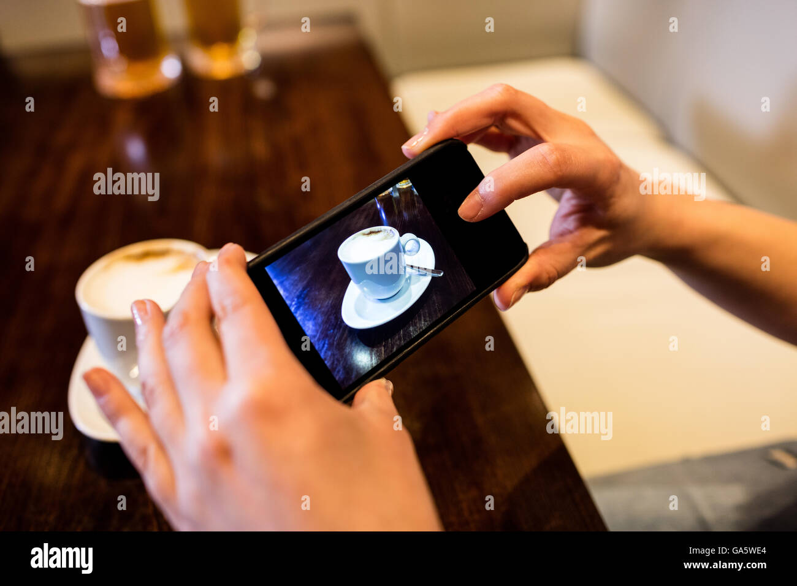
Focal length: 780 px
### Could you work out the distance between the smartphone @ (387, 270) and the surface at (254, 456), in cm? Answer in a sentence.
From the smartphone @ (387, 270) to the surface at (254, 456) it is 13.6 cm.

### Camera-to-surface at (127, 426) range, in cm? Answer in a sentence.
Along the camera's viewing axis, the surface at (127, 426) is 32.4 cm out.

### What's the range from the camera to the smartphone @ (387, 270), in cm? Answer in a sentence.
Along the camera's viewing axis, the smartphone @ (387, 270) is 38.8 cm out.

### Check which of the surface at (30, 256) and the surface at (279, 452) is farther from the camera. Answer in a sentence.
Of the surface at (30, 256) and the surface at (279, 452), the more remote from the camera is the surface at (30, 256).

